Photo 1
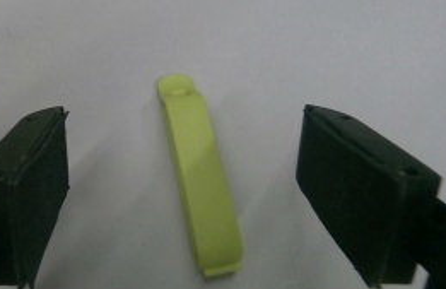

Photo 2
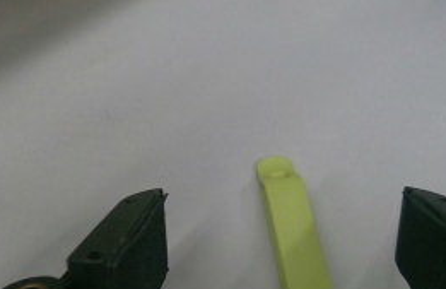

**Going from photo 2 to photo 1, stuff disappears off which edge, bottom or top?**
top

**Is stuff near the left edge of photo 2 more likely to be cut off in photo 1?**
yes

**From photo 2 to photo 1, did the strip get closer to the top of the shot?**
yes

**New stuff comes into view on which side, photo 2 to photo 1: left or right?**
right

